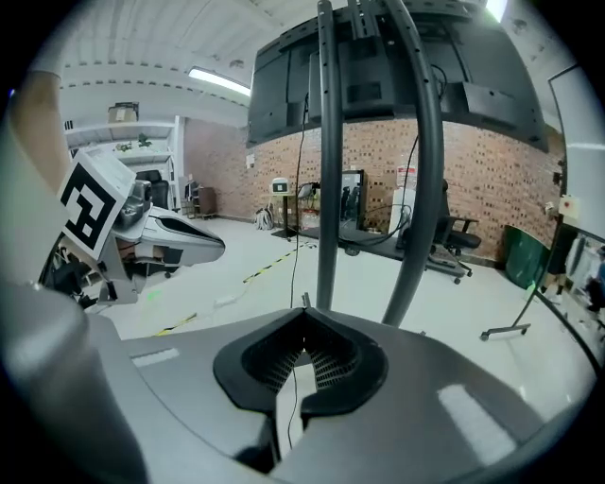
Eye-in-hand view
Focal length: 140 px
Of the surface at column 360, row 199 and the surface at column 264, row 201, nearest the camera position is the surface at column 360, row 199.
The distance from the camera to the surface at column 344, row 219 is 1.9 m.
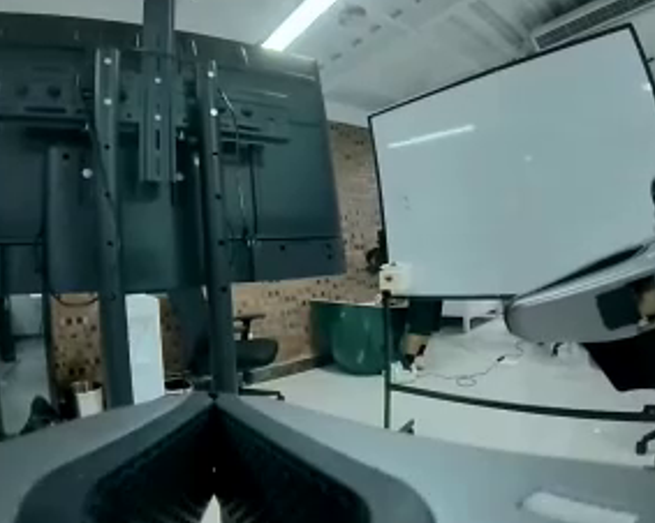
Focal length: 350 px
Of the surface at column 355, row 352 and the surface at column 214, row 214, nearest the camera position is the surface at column 214, row 214.
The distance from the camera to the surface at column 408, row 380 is 2.8 m.
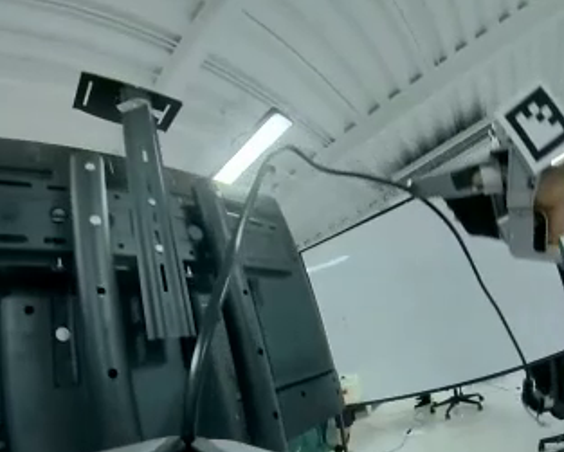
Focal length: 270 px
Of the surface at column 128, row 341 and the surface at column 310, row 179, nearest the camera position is the surface at column 128, row 341.
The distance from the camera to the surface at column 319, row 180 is 3.3 m.
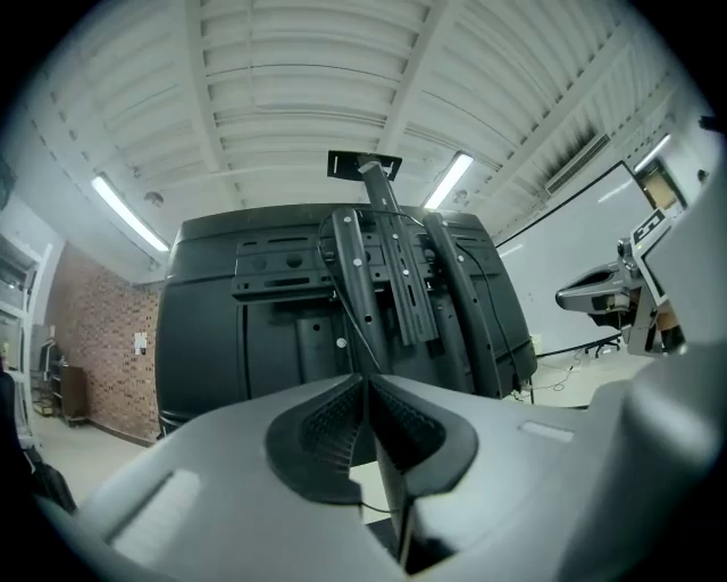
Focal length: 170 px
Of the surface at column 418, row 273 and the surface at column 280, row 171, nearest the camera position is the surface at column 418, row 273.
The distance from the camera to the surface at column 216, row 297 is 0.3 m.
